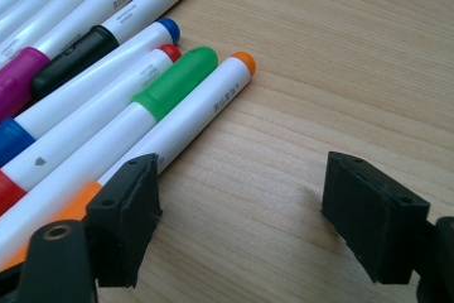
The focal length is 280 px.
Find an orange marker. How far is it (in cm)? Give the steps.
Pixel: (191, 119)
Edges: (147, 133), (172, 160)
Span in the image = √((172 - 147)² + (160 - 133)²) = 37 px
Physical span ≈ 1.5 cm
Depth = focal length × physical span / span in the image = 280 × 1.5 / 37 = 11.4 cm
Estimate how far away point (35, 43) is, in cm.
13.5
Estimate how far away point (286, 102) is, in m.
0.134
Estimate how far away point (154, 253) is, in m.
0.099
